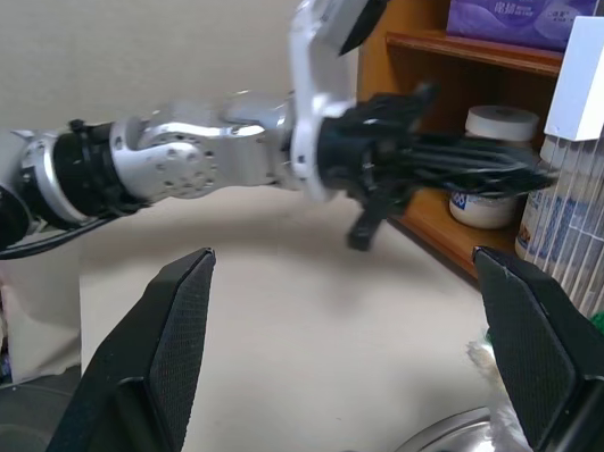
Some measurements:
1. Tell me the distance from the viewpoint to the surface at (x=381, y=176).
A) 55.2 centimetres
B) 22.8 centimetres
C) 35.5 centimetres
B
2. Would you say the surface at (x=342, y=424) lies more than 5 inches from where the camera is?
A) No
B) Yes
B
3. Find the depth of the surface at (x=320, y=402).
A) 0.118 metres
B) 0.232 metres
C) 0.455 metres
B
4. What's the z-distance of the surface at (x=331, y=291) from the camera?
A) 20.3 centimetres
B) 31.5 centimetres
B
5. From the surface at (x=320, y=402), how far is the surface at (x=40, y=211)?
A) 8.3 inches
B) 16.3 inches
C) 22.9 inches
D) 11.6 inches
A
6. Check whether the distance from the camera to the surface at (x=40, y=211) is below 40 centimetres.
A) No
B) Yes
B
